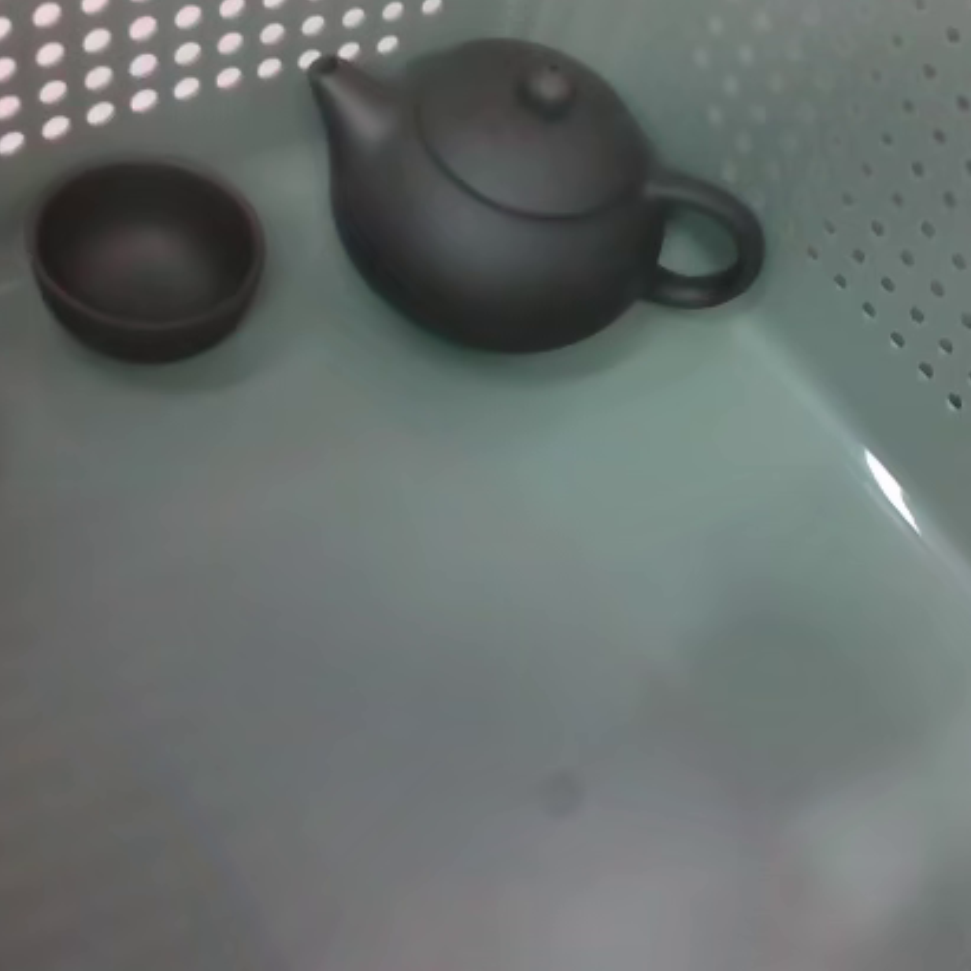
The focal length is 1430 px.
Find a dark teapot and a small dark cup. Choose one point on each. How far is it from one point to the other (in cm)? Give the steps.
Dark teapot: at (502, 192), depth ≈ 31.7 cm
Small dark cup: at (150, 251), depth ≈ 31.6 cm
Difference across the image ≈ 7.8 cm
Depth difference = 31.7 - 31.6 = 0.1 cm
Straight-line distance = √(difference across the image² + depth difference²) = √(7.8² + 0.1²) = 7.8 cm
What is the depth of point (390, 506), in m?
0.321
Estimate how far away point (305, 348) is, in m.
0.335
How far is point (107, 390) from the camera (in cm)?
31.5
